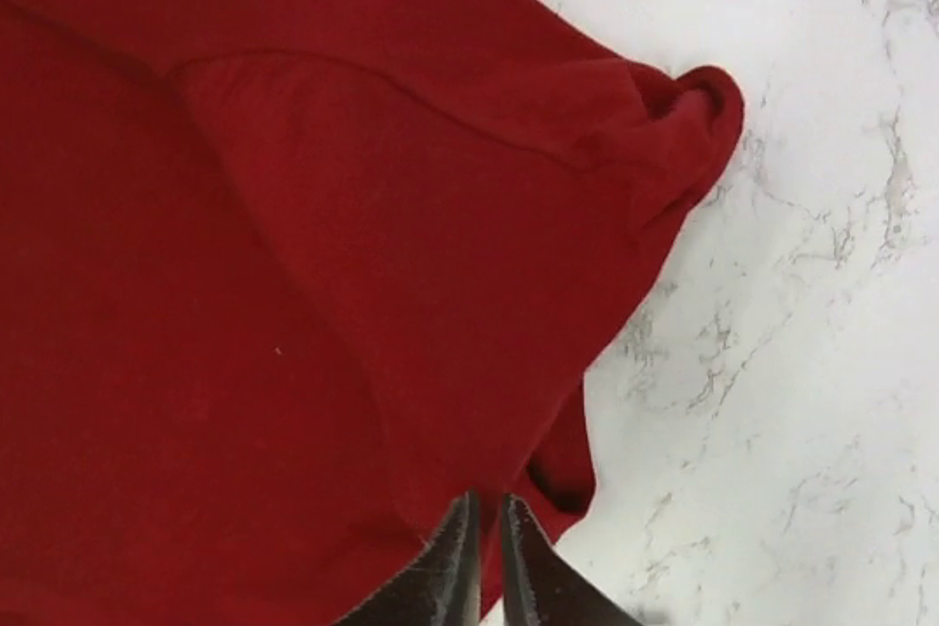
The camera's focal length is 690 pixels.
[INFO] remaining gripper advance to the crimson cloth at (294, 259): 148 mm
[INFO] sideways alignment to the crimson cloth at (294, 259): left by 80 mm
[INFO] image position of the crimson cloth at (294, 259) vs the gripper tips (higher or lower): higher
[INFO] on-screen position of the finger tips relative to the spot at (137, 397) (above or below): below
